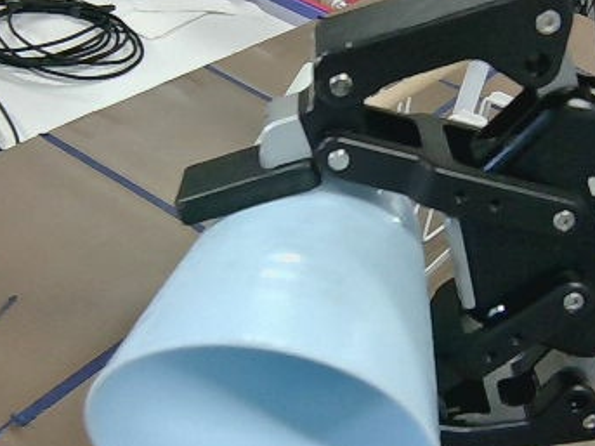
<question>Give me the range from the camera to pixel (156, 236). Measure in cm. Answer in JSON.</question>
<answer>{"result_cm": 69.2}</answer>
<question>Along the optical axis, what's the offset from pixel (413, 223) to pixel (80, 72) (cm)? Answer in JSON.</question>
<answer>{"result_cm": 78.1}</answer>
<question>Pixel (134, 65) and pixel (441, 127): which is further from the camera? Answer in JSON.</question>
<answer>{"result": "pixel (134, 65)"}</answer>
<question>How far away from the viewer does pixel (125, 396) sit (cm)? Answer in JSON.</question>
<answer>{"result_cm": 20.2}</answer>
<question>Can you estimate how far pixel (80, 72) is from pixel (125, 396) (cm)? Answer in JSON.</question>
<answer>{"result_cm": 87.8}</answer>
<question>Depth to pixel (163, 427), please. Measure in cm. Answer in JSON.</question>
<answer>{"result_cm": 21.0}</answer>
